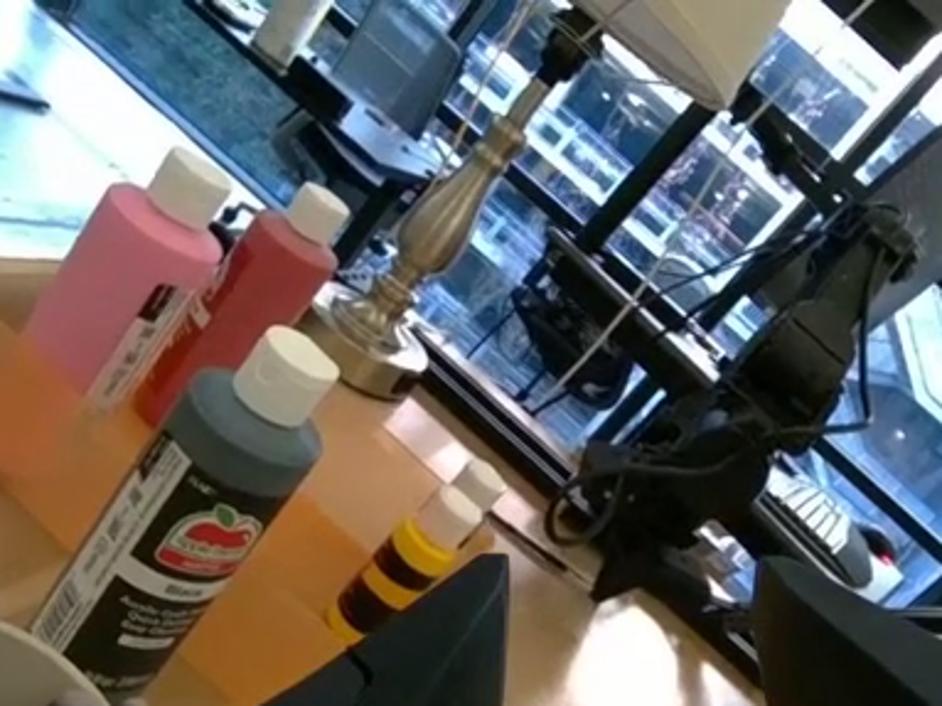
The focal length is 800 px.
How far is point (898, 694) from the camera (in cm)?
6.9
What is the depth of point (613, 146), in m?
3.424
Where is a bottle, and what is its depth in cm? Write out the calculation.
Pixel: (222, 466)
Edges: (136, 466), (249, 548)
Size in the image = √((249 − 136)² + (548 − 466)²) = 140 px
Real size ≈ 4.5 cm
Distance from the camera = focal length × real size / size in the image = 800 × 4.5 / 140 = 25.7 cm
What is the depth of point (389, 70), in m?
3.020
